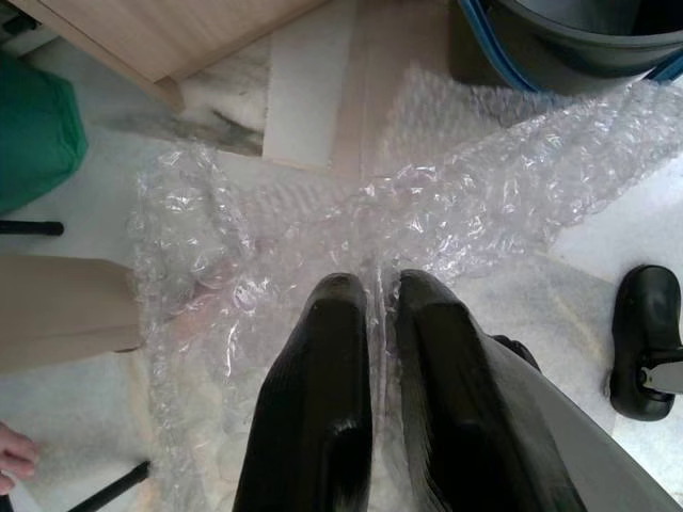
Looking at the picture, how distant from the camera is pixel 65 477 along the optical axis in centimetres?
76.0

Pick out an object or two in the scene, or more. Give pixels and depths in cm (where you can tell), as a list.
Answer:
- clear bubble wrap (320,212)
- marble floor (640,212): 55.9 cm
- rubbish bin (555,48): 35.0 cm

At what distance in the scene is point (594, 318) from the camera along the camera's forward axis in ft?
1.852

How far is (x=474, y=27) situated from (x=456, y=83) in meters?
0.258

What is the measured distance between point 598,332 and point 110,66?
0.707 metres

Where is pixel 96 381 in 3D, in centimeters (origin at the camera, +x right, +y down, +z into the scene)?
(-43.7, 22.0, 75.7)

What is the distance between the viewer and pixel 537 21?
0.324 m

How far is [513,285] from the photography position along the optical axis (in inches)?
22.98

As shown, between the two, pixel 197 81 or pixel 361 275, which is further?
pixel 197 81

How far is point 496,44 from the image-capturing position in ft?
1.225

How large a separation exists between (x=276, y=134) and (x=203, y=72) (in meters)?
0.171

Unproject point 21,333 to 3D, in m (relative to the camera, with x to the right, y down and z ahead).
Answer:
(-0.262, 0.062, 0.348)

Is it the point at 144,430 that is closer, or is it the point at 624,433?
the point at 624,433

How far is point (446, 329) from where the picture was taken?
2.67 inches

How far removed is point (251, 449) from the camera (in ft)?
0.197

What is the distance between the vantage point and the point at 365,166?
64.5cm

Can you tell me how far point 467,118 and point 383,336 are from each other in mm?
580

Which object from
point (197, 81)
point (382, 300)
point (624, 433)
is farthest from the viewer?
point (197, 81)
